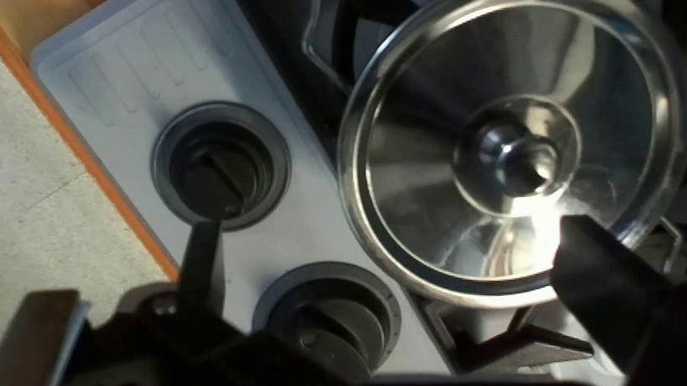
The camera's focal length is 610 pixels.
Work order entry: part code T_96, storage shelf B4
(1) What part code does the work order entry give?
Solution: T_96
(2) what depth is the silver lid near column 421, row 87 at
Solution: about 170 millimetres
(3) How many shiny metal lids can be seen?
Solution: one
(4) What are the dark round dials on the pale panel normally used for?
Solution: adjusting the heat
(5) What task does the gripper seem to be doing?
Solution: handling cookware on a stove
